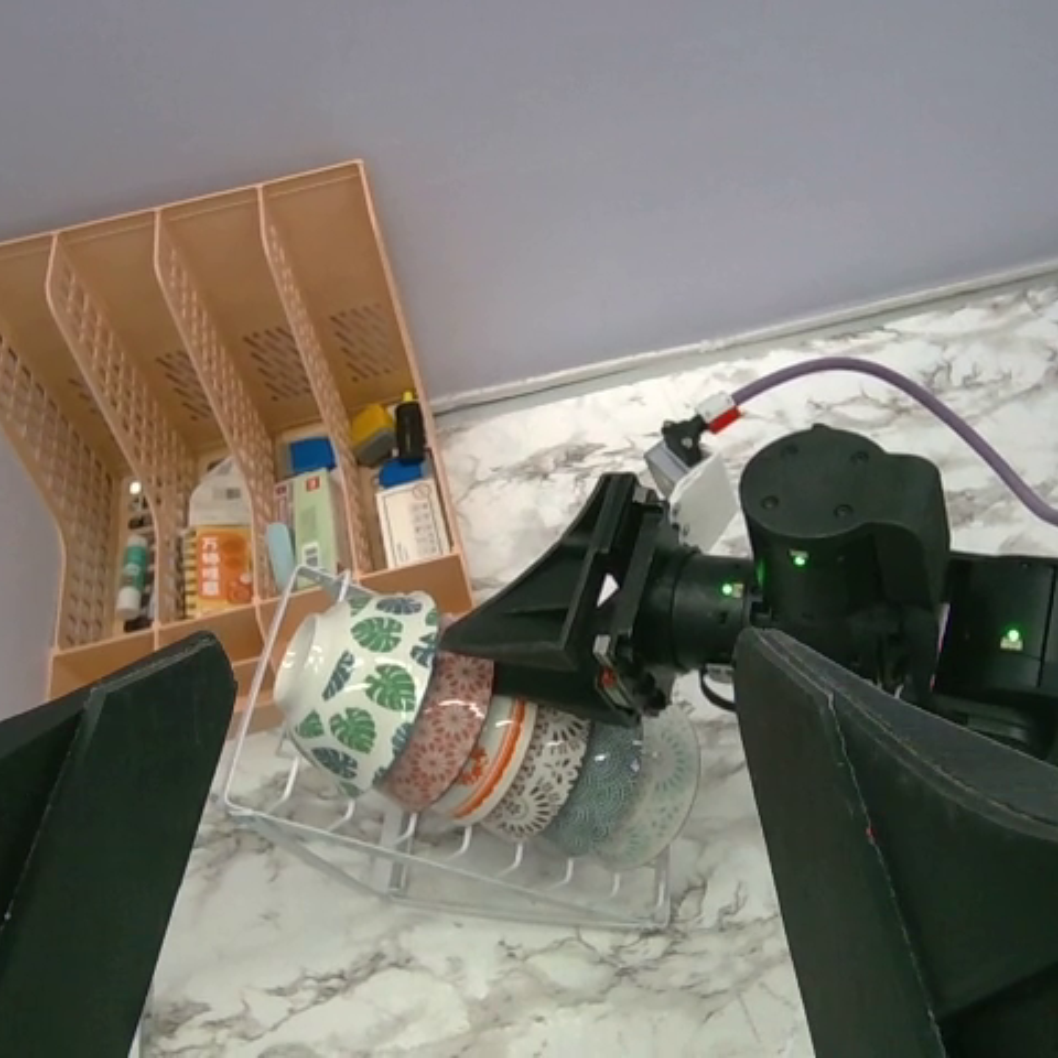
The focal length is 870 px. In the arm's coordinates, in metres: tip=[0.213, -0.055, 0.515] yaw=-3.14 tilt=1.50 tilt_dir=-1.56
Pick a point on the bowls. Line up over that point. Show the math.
Bowls: pixel (505, 748)
Spot straight below the gripper: (600, 1024)
Error right in the picture ≈ -0.036 m
Error up in the picture ≈ 0.112 m
Picture right, in the arm's axes = (cos(yaw), sin(yaw)) = (cos(-3.14), sin(-3.14)) = (-1.000, -0.002)
Picture up, in the arm's axes = (-sin(yaw), cos(yaw)) = (0.002, -1.000)
Move = error right × picture right + error up × picture up = -0.036 × (-1.000, -0.002) + 0.112 × (0.002, -1.000) = (0.036, -0.112) m
Goal = tip + move = (0.213, -0.055) + (0.036, -0.112) = (0.249, -0.167) m
Distance to move = √(0.036² + (-0.112)²) = 0.118 m
Already lined up (within 0.02 m)? 0.118 ≥ 0.02, so no
